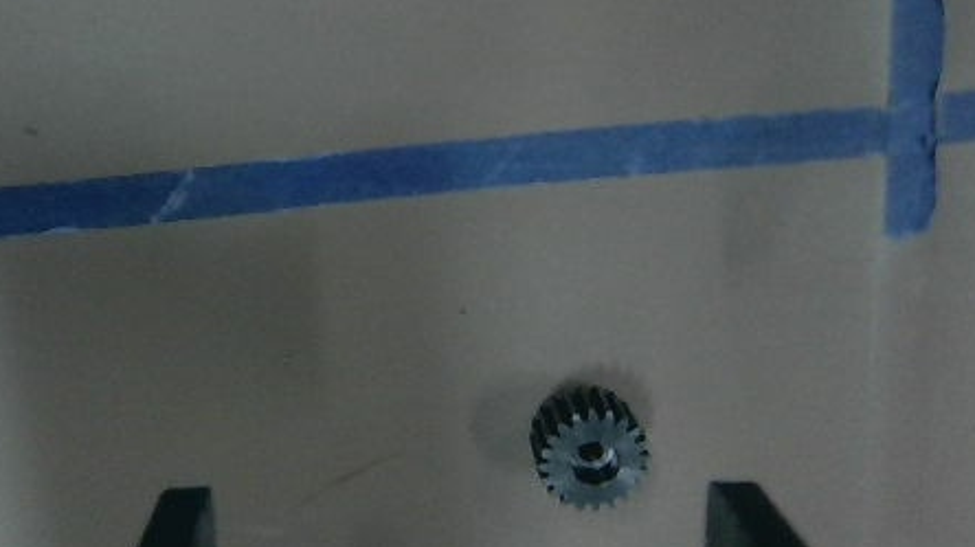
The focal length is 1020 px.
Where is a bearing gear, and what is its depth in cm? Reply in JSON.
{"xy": [587, 449], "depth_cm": 20.0}
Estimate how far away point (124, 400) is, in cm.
20.2
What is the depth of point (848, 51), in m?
0.187
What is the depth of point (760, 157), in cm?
19.1
